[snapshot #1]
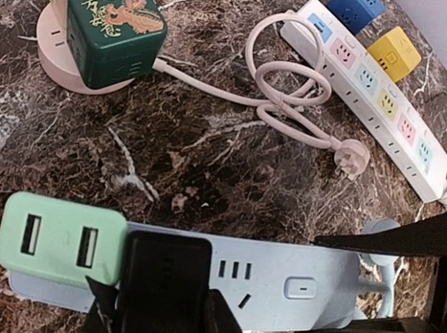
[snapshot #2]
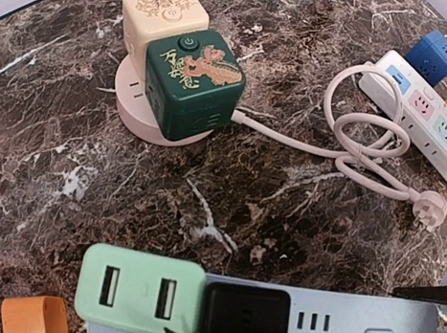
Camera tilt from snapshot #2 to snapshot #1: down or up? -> down
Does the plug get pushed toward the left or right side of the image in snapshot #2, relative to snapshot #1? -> right
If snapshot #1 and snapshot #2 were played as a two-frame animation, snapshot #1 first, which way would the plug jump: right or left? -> right
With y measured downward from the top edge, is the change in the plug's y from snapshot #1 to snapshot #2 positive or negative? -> positive
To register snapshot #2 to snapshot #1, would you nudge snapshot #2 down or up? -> up
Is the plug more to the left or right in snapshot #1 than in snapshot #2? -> left
